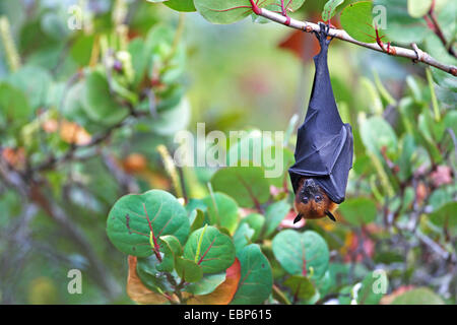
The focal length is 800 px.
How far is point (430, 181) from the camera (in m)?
1.462
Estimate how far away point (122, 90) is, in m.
1.541
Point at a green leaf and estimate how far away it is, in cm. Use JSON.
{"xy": [138, 223], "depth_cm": 109.6}
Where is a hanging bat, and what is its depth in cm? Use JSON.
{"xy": [321, 146], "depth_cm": 122.1}
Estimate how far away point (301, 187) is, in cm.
123.4
